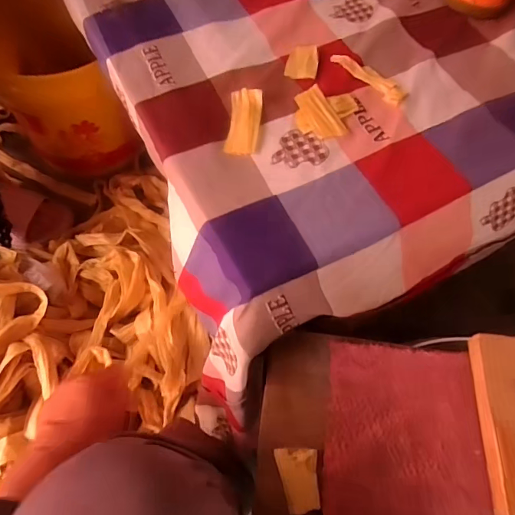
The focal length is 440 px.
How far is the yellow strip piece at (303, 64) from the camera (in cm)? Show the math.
Endpoints: (286, 62), (318, 62)
True span ≈ 3.2 cm
Apparent span = 318 − 286 = 32 px
Depth = focal length × true span ÷ apparent span = 440 × 3.2 ÷ 32 = 44.0 cm
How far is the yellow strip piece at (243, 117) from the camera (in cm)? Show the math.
Endpoints: (249, 88), (240, 155)
True span ≈ 5.8 cm
Apparent span = √((249 − 240)² + (155 − 88)²) = 68 px
Depth = focal length × true span ÷ apparent span = 440 × 5.8 ÷ 68 = 37.5 cm
